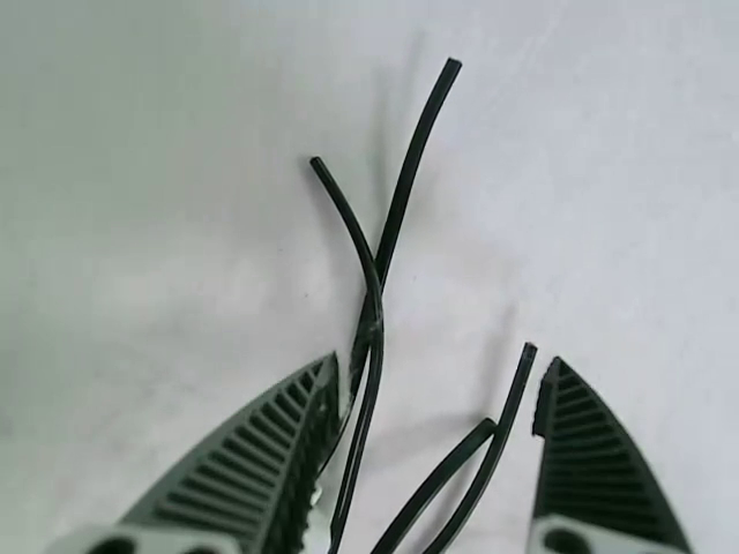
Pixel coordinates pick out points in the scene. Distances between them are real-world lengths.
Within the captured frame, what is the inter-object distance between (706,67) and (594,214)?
0.07m

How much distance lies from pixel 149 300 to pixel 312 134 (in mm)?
71

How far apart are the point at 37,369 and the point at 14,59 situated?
90 millimetres

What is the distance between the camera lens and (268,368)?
16.5cm

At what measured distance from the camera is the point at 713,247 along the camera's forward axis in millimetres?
189

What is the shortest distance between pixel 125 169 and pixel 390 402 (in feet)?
0.36

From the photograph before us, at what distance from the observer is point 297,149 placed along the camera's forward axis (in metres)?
0.16

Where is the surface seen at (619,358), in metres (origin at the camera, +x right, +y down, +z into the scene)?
(0.089, 0.030, 0.185)

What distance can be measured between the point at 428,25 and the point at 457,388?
0.391 ft

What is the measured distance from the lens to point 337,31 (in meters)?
0.16

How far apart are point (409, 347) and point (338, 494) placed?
52 mm

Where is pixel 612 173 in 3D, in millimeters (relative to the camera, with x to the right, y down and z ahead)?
(85, -35, 181)

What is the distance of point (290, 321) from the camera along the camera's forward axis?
16.5 cm

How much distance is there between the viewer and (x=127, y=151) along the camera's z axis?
15.5cm

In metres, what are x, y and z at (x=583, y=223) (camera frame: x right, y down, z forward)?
(0.075, -0.018, 0.180)

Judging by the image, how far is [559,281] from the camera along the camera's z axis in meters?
0.18

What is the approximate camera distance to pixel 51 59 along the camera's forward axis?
5.94 inches

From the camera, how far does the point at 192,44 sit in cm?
15.7
